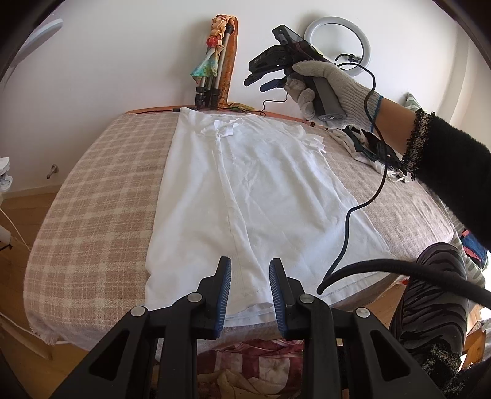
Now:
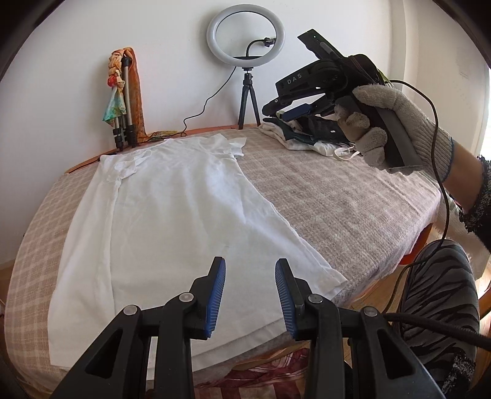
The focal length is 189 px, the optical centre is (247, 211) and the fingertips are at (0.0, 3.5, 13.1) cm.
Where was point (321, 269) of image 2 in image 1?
[386, 252]
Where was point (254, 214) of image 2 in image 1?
[347, 203]
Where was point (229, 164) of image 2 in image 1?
[319, 157]
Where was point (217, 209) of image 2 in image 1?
[325, 192]
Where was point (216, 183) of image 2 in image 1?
[314, 169]
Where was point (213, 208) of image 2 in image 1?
[321, 190]
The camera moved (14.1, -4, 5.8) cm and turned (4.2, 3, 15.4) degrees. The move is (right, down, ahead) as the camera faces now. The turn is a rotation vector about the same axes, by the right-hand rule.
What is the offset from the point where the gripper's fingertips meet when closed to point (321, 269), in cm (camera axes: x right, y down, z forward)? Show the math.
Same point in image 1: (386, 252)
Lens distortion: too large to triangulate
Depth ≈ 18.5 cm
Right of the camera ≈ 7.9 cm
Down from the camera ≈ 6.2 cm
From the fingertips = (right, down, depth) − fingertips = (7.9, 6.2, 18.5) − (0.0, 3.5, 13.1) = (7.9, 2.7, 5.4) cm
Would closing now pinch that exact spot? no
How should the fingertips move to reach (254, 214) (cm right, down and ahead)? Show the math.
Same point in image 1: (347, 203)
Lens distortion: too large to triangulate
Depth ≈ 25.0 cm
Right of the camera = (x − centre x) × depth / focal length = (254 − 247) × 25.0 / 189 = 0.9 cm
Down from the camera = (y − centre y) × depth / focal length = (214 − 211) × 25.0 / 189 = 0.4 cm
From the fingertips = (right, down, depth) − fingertips = (0.9, 0.4, 25.0) − (0.0, 3.5, 13.1) = (0.9, -3.1, 11.9) cm
Would closing now pinch that exact spot? no
